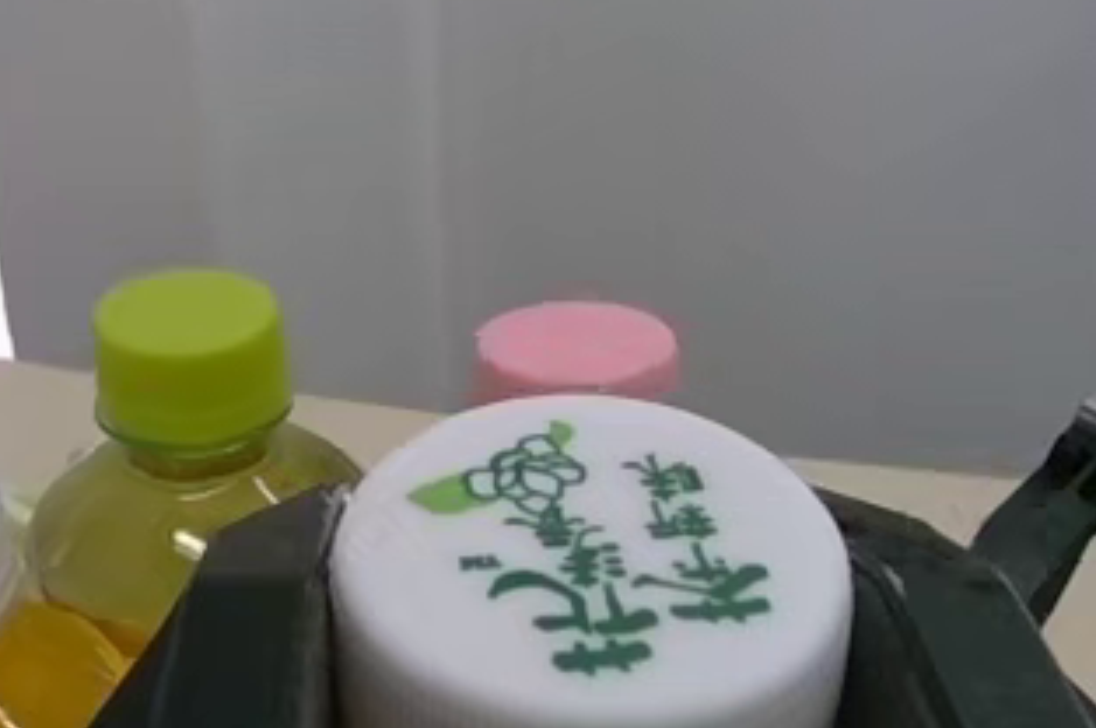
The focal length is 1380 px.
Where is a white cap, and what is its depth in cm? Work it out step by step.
Location: (590, 593)
Endpoints: (337, 670), (842, 670)
Apparent size = 842 - 337 = 505 px
True size ~ 2.8 cm
Distance = focal length * true size / apparent size = 1380 * 2.8 / 505 = 7.7 cm
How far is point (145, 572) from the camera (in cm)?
21.2
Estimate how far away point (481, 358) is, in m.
0.188
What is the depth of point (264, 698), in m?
0.069
